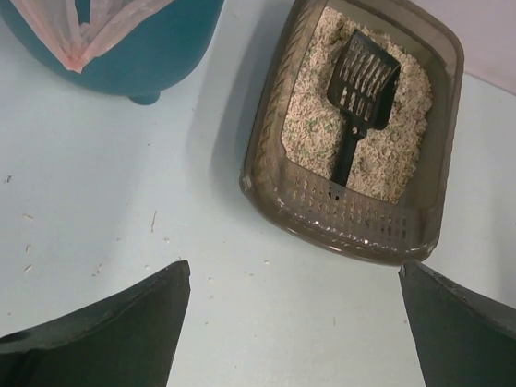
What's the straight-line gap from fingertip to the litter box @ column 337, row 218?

24.2 centimeters

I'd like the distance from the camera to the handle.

48.3 centimeters

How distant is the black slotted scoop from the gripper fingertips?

42.2 centimeters

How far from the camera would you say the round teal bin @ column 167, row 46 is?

32.0 centimeters

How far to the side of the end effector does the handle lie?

right 8.1 centimeters

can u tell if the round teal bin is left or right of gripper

left

